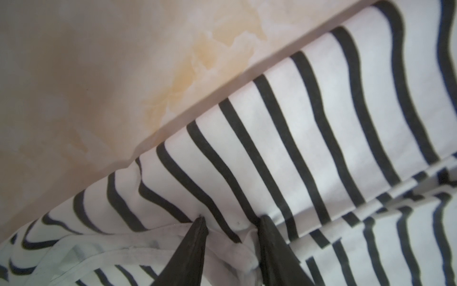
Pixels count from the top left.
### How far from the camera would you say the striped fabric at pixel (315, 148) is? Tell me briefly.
0.079 metres from the camera.

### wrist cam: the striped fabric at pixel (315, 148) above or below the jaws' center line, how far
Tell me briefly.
Go 0.048 metres up.

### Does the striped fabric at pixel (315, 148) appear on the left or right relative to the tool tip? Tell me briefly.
Looks like right.

